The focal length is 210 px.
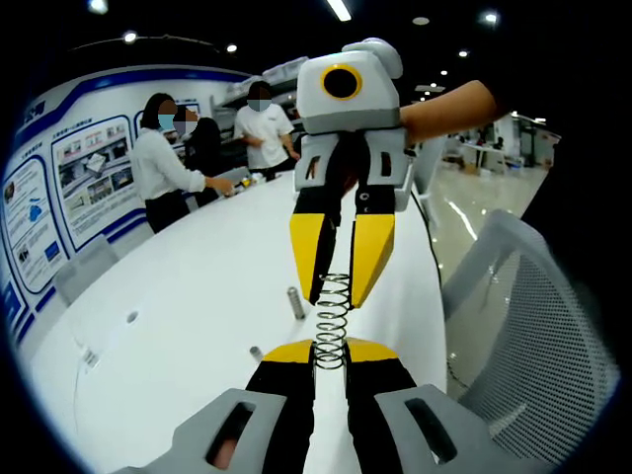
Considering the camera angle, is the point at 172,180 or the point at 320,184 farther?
the point at 172,180

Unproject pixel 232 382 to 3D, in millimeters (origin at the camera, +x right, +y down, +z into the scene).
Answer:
(-116, 182, 208)

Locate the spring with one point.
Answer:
(333, 314)

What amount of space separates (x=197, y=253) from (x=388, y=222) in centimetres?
61.6

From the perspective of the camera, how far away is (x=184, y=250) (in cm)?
59.4

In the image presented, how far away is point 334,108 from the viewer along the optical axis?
0.127 meters

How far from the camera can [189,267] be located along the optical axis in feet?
1.605

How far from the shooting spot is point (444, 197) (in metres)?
2.646

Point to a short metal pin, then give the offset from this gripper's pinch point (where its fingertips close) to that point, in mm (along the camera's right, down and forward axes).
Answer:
[294, 301], offset (-42, 25, 168)

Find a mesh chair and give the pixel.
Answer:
[538, 327]

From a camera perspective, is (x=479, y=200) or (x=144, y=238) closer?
(x=144, y=238)

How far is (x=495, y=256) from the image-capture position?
0.700 ft

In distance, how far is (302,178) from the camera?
135 millimetres

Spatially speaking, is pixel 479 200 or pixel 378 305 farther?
pixel 479 200

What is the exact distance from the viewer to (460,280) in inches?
10.63

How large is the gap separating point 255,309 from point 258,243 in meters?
0.254

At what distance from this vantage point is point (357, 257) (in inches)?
3.91

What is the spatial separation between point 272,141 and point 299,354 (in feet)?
5.688

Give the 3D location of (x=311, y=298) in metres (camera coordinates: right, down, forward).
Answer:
(-0.005, 0.028, 0.101)

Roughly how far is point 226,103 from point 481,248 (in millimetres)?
3065
